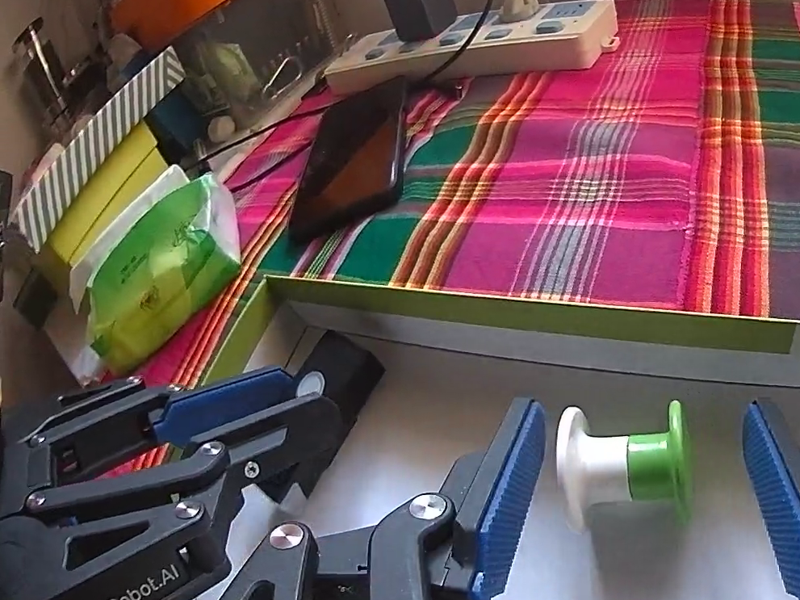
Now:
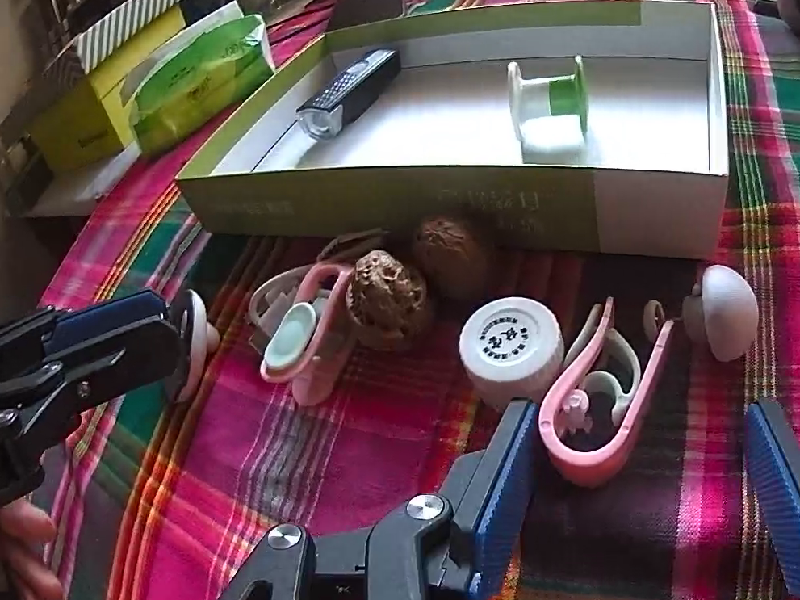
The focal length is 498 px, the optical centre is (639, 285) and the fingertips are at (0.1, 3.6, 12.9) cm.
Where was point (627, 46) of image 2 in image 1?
[761, 372]
